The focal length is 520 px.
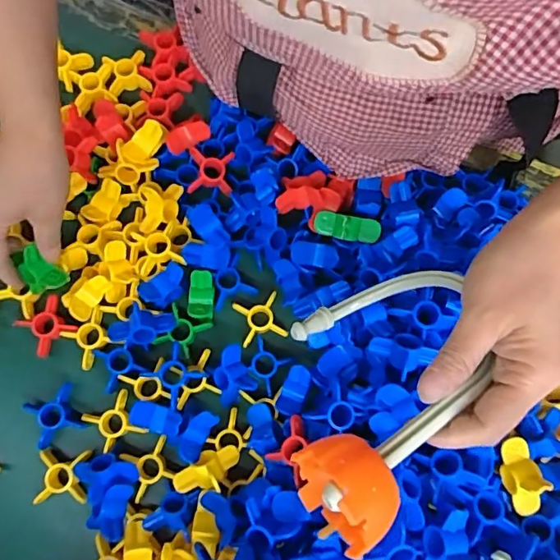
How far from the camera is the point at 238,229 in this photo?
47.5cm

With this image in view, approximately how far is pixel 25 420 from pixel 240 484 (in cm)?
20.2

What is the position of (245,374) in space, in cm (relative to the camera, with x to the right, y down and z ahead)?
(-3.0, 8.0, 44.8)

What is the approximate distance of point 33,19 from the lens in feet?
1.119

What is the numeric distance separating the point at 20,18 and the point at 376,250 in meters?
0.306

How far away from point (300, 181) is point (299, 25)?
0.208 meters

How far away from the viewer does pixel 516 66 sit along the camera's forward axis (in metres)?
0.217

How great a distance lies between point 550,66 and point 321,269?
27.9 cm

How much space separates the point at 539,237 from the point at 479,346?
59 mm

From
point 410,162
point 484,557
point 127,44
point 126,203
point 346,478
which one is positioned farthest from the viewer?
point 127,44

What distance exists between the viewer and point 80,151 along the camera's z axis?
1.541 feet

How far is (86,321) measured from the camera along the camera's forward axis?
1.475ft

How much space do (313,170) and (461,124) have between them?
0.149 m

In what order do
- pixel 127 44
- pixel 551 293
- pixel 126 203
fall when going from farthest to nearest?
pixel 127 44 → pixel 126 203 → pixel 551 293

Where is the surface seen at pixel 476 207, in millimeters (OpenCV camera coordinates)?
(179, -66, 476)

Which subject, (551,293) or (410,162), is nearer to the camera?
(551,293)

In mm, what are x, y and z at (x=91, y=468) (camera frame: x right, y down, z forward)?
(-150, 150, 416)

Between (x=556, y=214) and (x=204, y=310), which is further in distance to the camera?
(x=204, y=310)

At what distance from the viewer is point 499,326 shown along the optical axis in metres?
0.249

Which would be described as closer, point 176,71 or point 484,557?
point 484,557

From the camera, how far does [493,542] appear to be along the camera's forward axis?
37.2cm

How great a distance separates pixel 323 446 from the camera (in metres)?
0.231

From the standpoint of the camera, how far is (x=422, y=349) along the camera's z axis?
1.295 ft
